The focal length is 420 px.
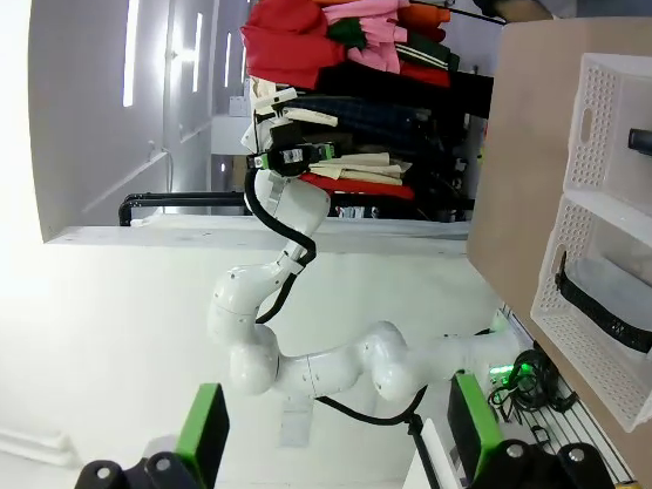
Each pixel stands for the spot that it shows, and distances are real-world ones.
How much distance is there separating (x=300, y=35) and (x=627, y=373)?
64.73 inches

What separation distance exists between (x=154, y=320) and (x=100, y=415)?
34.34 inches

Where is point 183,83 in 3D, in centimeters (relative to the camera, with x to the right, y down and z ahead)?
(-151.6, -172.4, 417.0)

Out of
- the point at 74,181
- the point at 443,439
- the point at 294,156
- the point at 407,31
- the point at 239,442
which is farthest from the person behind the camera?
the point at 239,442

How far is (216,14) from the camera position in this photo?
516.6cm

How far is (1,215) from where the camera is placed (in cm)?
176.0

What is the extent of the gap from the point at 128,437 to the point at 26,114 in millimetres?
1981

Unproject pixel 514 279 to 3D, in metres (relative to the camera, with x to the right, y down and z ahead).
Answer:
(0.391, 0.070, 0.827)

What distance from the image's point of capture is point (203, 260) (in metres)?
1.946

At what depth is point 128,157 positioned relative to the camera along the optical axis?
2.984 metres

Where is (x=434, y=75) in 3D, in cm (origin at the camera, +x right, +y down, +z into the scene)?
(47.7, -75.4, 175.7)

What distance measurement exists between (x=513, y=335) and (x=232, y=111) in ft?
19.011

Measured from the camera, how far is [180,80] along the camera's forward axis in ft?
13.135

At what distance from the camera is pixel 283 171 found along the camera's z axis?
2.282 feet

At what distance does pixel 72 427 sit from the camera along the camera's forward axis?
2261 millimetres

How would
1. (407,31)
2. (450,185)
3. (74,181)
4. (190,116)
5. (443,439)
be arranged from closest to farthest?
1. (443,439)
2. (407,31)
3. (74,181)
4. (450,185)
5. (190,116)

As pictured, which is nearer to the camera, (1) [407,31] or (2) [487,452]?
(2) [487,452]

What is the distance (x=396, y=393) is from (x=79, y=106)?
2.314 meters

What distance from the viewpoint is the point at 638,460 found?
1.364ft

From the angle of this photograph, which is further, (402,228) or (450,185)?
(450,185)

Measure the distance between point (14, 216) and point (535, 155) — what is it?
2247 millimetres

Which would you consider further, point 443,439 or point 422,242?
point 422,242

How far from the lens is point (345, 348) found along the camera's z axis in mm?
991
